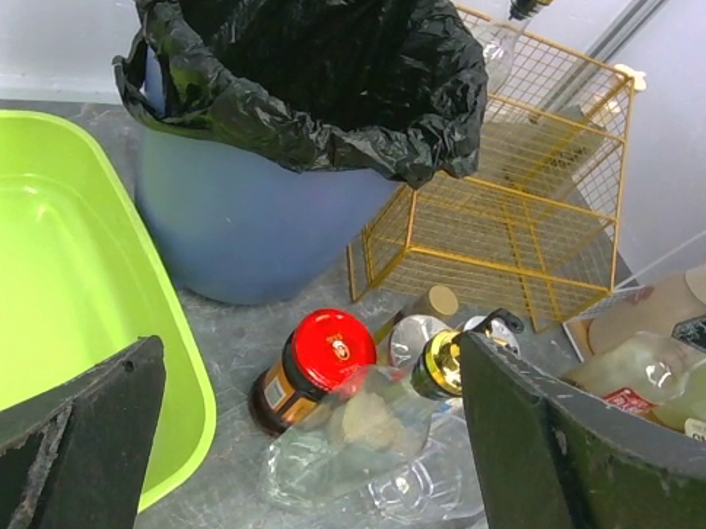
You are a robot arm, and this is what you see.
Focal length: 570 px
<question>A crop window starts centred on the image; to bring it closer to the green tub at (x=3, y=267), should it slide left or right?</question>
<answer>left</answer>
<question>If y grows downward from the top of the photo, does the bottle at (x=365, y=429) have a bigger y than the red-lidded jar?</question>
<answer>yes</answer>
